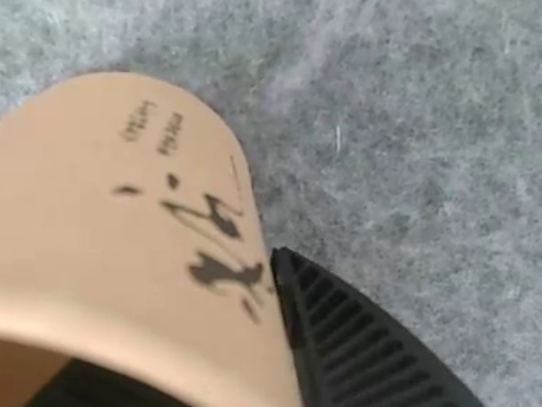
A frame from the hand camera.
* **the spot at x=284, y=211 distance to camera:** 0.142 m
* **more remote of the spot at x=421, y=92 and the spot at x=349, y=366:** The spot at x=421, y=92
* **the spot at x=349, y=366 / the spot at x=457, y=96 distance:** 0.071 m
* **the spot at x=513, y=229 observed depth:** 0.145 m
